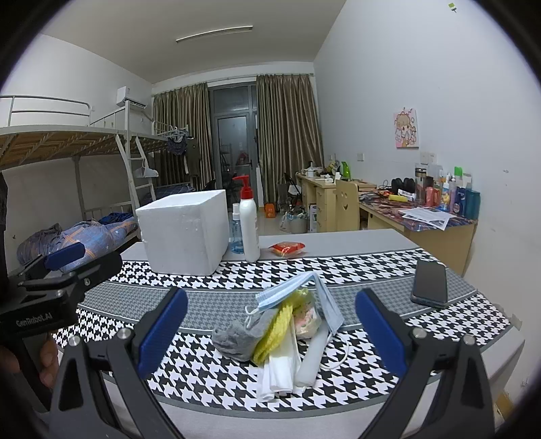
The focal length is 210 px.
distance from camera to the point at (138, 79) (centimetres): 261.8
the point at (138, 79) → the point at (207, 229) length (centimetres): 442.9
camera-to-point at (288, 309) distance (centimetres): 24.0
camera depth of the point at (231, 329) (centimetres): 20.5
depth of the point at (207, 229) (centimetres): 41.0
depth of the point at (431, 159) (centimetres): 100.0
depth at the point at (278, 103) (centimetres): 340.5
